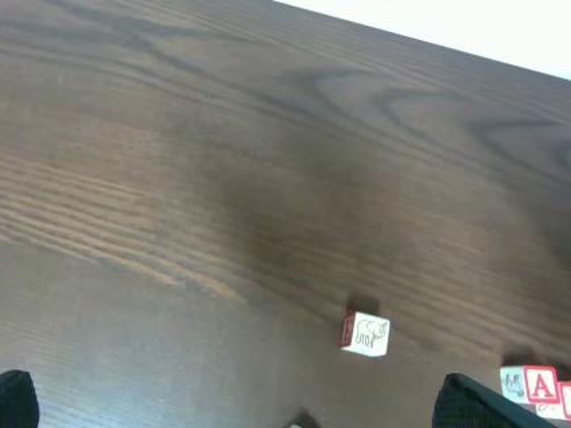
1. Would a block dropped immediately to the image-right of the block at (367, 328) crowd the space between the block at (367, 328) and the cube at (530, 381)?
yes
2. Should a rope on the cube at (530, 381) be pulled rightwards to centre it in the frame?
no
